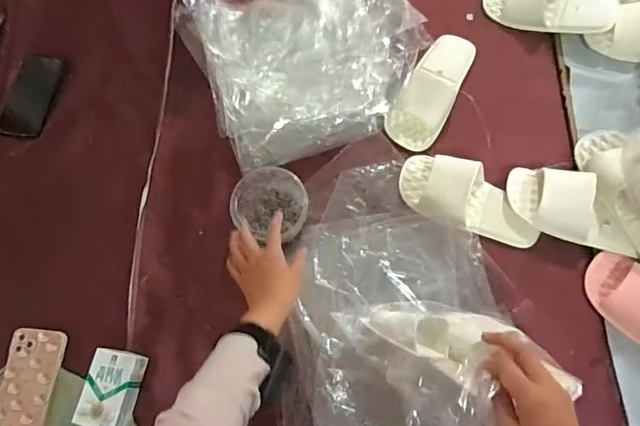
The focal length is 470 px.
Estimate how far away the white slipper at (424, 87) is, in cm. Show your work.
Edge pixels: (461, 37), (401, 148)
Actual span parallel to the image plane ≈ 21.5 cm
Span in pixels = sqrt((461 - 401)^2 + (148 - 37)^2) = 126 px
Depth = focal length * actual span / span in pixels = 470 * 21.5 / 126 = 80.2 cm
